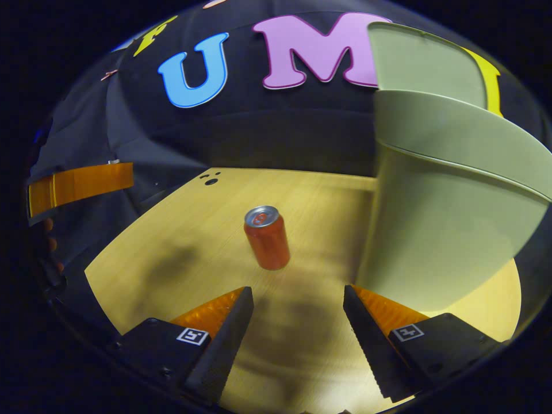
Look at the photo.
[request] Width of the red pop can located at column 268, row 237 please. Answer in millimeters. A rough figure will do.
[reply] 59mm
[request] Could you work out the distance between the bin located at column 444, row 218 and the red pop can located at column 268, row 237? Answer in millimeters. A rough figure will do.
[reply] 221mm
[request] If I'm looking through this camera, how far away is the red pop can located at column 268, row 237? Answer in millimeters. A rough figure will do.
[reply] 263mm
